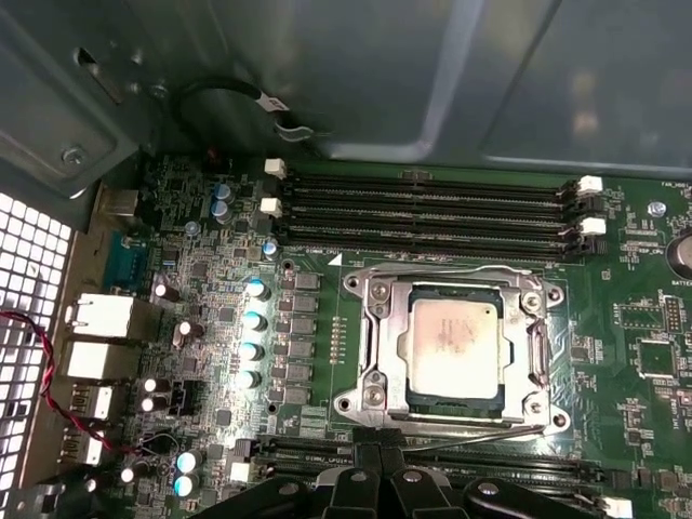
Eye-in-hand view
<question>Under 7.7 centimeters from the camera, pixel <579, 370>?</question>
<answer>No.</answer>
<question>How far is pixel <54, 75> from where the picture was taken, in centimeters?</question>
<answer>Roughly 12.7 centimeters.</answer>
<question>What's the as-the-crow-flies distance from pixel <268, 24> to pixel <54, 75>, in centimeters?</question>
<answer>roughly 6.8 centimeters</answer>
